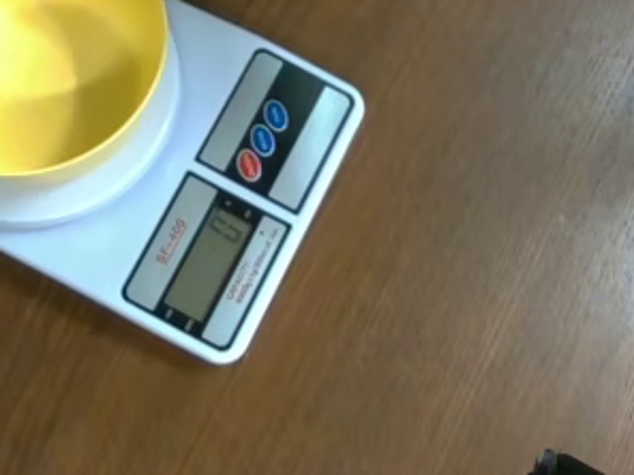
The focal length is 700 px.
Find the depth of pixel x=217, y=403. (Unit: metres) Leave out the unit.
0.322
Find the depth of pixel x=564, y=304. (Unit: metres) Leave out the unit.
0.356
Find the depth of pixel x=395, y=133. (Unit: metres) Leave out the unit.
0.367
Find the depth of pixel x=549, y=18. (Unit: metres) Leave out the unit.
0.395
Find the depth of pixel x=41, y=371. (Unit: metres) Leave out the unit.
0.314
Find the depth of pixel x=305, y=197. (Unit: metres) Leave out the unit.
0.337
